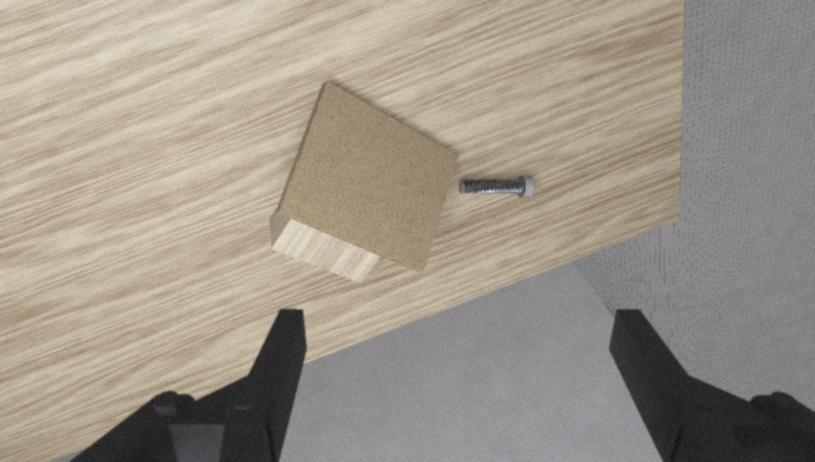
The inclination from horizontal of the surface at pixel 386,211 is 39 deg.
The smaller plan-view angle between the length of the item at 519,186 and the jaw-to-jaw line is 8 deg.
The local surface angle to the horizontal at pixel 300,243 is 0 deg.
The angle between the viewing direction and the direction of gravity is 38 deg.
